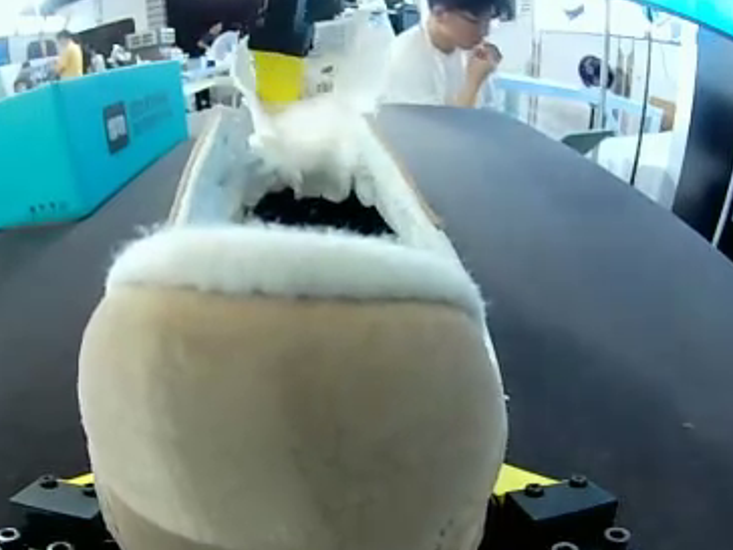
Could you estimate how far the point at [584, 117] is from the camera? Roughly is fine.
About 319 cm
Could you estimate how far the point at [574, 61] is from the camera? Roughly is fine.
About 334 cm
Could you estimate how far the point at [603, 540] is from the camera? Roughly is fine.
About 6 cm
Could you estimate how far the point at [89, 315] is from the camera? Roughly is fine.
About 22 cm
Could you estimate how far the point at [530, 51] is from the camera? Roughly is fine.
About 412 cm
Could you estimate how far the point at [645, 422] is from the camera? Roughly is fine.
About 16 cm
